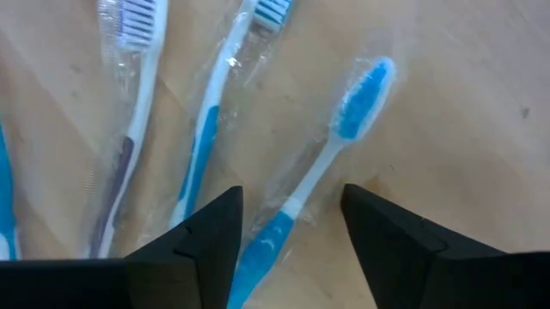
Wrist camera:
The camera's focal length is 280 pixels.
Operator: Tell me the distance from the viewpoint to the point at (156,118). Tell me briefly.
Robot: From where the picture was taken, the point at (156,118) is about 10 centimeters away.
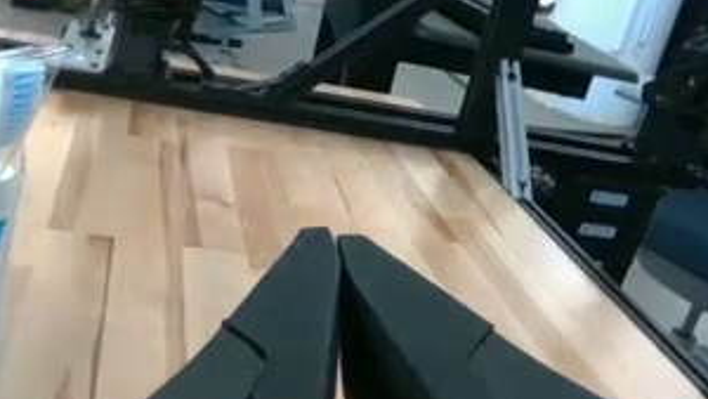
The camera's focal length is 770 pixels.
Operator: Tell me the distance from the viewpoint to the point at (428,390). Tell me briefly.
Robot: From where the picture was taken, the point at (428,390) is about 7 centimeters away.
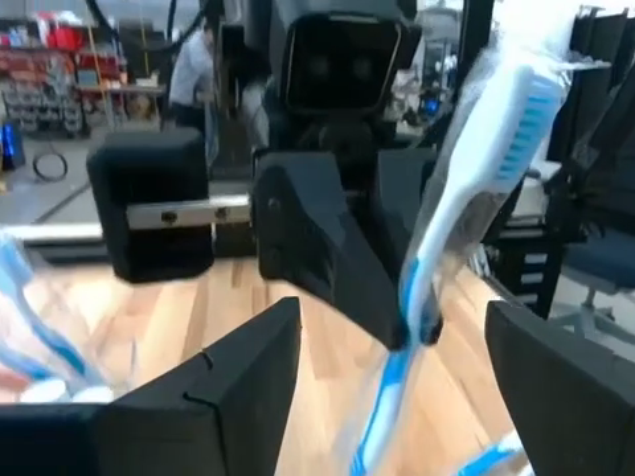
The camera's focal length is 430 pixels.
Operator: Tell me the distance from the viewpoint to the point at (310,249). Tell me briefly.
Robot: From where the picture was taken, the point at (310,249) is about 16 centimeters away.
